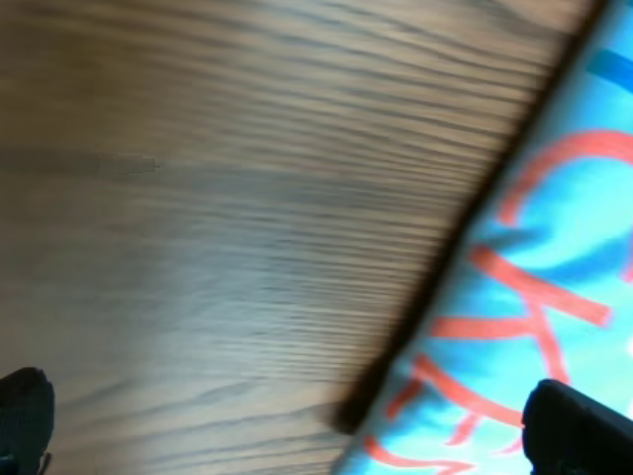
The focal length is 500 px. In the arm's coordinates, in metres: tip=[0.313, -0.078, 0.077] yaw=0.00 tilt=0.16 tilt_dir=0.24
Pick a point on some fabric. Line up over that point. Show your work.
Fabric: at (609, 294)
Going straight down, the gripper lands at: (252, 216)
Error right in the picture ≈ 0.139 m
Error up in the picture ≈ -0.035 m
Picture right, in the arm's axes = (cos(yaw), sin(yaw)) = (cos(0.00), sin(0.00)) = (1.000, 0.000)
Picture up, in the arm's axes = (-sin(yaw), cos(yaw)) = (0.000, 1.000)
Move = error right × picture right + error up × picture up = 0.139 × (1.000, 0.000) + (-0.035) × (0.000, 1.000) = (0.139, -0.035) m
Goal = tip + move = (0.313, -0.078) + (0.139, -0.035) = (0.452, -0.113) m
Length of the move = √(0.139² + (-0.035)²) = 0.143 m
Lined up before moving (within 0.02 m)? 0.143 ≥ 0.02, so no
